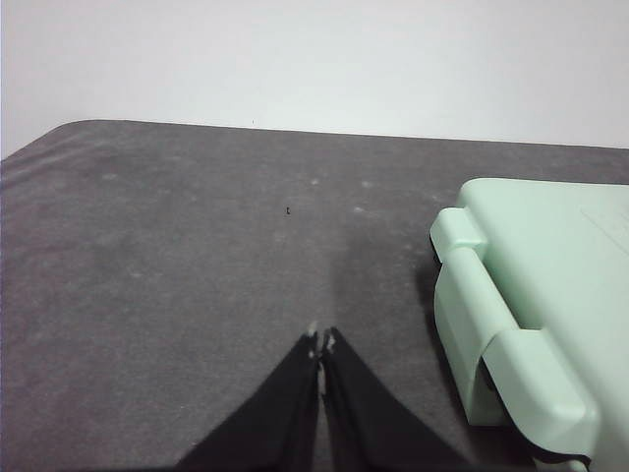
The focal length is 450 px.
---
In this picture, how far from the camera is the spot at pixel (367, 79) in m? 0.670
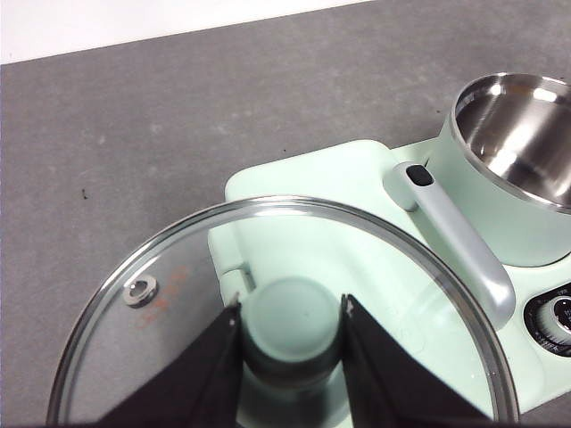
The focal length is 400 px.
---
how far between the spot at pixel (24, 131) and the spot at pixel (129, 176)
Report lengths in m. 0.157
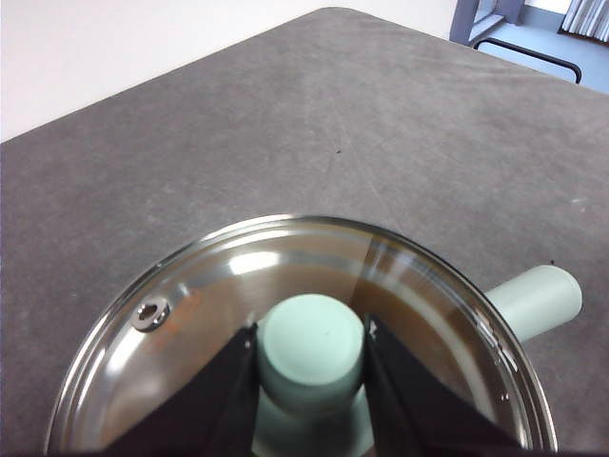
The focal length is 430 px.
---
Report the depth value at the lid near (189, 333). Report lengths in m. 0.170
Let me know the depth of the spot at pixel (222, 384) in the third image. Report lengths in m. 0.086
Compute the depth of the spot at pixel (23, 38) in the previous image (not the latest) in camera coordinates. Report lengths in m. 0.556
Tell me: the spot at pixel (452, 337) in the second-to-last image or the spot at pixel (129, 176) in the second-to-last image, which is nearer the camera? spot at pixel (452, 337) in the second-to-last image
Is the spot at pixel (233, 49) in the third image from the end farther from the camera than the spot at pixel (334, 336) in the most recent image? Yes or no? Yes.
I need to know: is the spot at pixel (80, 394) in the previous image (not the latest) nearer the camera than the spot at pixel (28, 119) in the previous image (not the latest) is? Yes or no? Yes.
